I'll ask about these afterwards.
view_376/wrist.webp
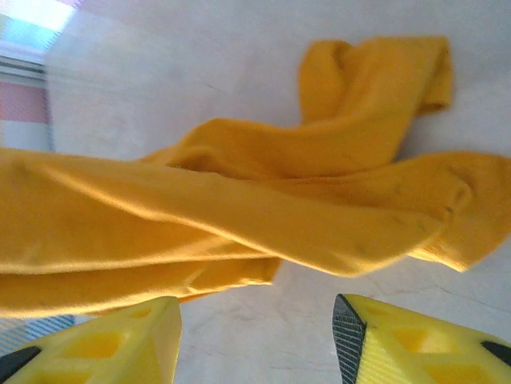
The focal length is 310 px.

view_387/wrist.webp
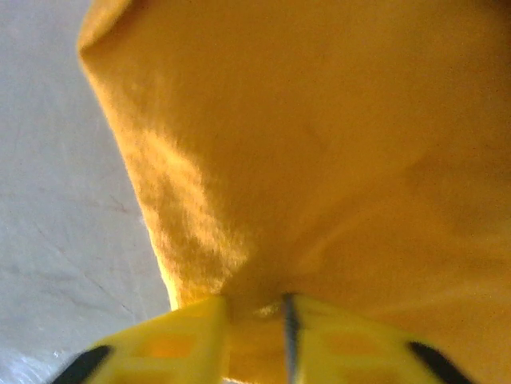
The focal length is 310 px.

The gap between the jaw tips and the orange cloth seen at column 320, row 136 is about 5.5 centimeters.
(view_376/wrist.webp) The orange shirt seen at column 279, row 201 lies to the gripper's right.
